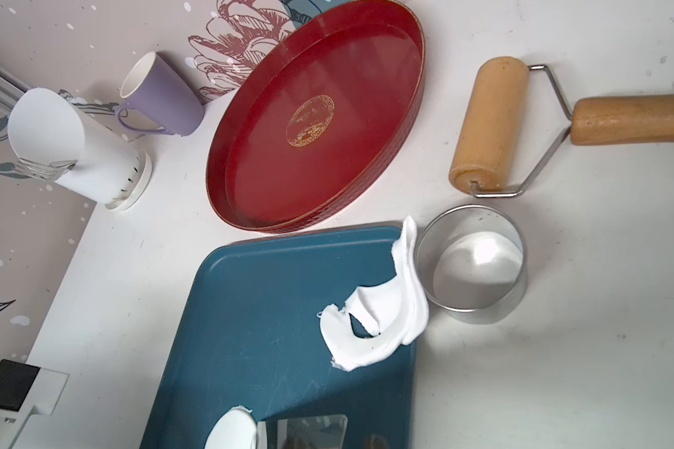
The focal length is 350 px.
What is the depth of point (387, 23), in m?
0.422
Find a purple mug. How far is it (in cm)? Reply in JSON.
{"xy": [159, 94], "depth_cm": 53.5}
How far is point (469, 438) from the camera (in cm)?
21.7
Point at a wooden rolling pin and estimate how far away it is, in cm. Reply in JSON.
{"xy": [645, 114], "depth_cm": 21.0}
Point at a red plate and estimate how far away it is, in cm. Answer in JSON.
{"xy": [319, 116], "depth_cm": 42.3}
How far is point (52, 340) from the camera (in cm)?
57.2
